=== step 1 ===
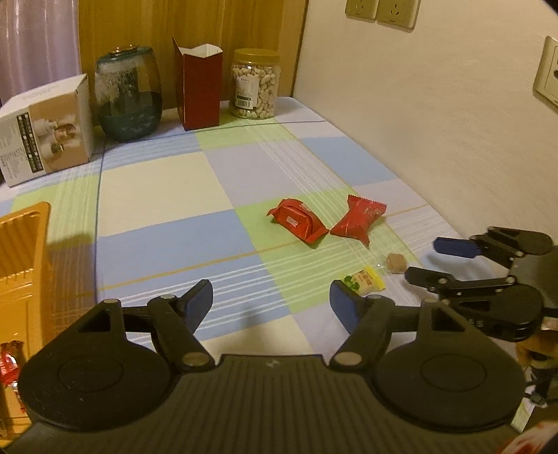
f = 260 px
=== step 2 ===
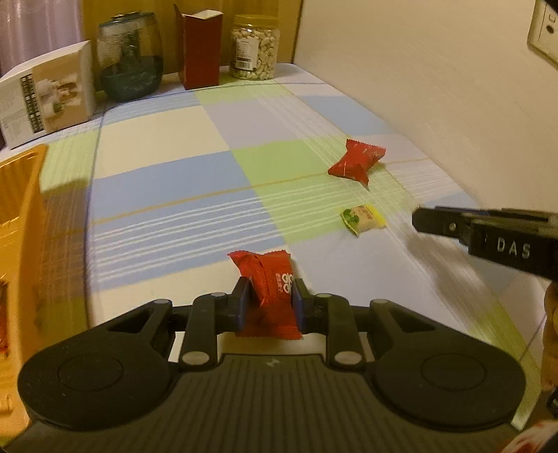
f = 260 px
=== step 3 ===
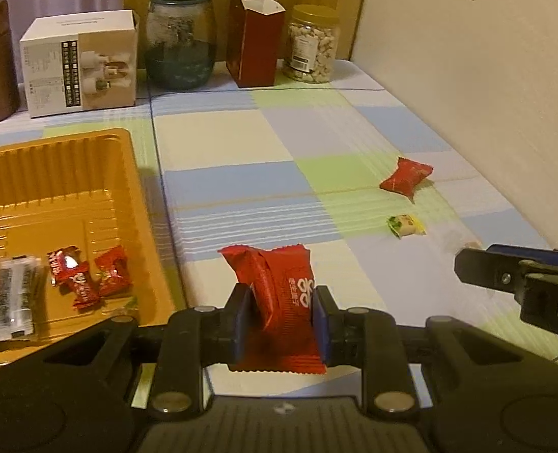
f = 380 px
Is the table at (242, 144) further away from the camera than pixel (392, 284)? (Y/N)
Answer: Y
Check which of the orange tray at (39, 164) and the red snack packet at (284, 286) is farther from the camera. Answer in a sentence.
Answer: The more distant is the orange tray.
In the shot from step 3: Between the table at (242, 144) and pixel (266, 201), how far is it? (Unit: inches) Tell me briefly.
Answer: Roughly 4.8 in.
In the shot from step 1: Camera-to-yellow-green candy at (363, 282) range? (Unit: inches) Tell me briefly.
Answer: Estimated at 9.4 in.
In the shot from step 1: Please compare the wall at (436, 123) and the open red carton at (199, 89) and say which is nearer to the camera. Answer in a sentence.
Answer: The wall is in front.
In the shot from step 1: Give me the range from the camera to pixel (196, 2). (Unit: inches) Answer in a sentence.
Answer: I'd say 14.4 in.
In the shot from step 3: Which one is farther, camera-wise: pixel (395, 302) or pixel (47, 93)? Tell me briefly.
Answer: Pixel (47, 93).
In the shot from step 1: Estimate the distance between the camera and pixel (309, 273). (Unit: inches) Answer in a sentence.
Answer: It's roughly 10.0 in from the lens.
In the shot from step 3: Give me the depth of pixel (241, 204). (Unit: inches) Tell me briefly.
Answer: 16.7 in from the camera.
